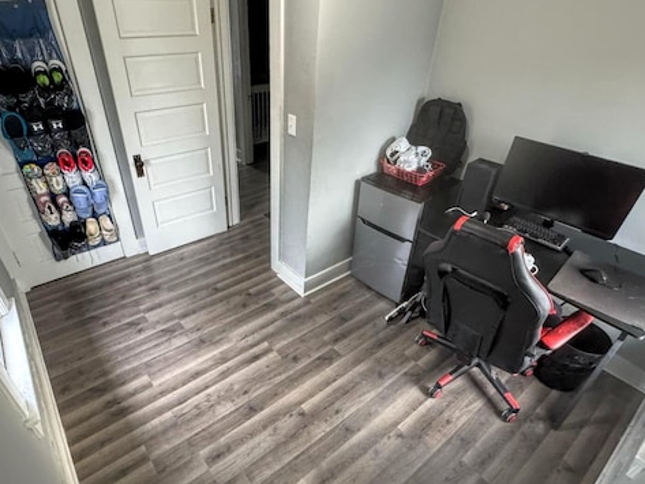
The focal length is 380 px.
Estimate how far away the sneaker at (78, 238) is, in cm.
275.4
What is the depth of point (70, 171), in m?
2.520
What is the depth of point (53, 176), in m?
2.510
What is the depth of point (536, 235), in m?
2.070
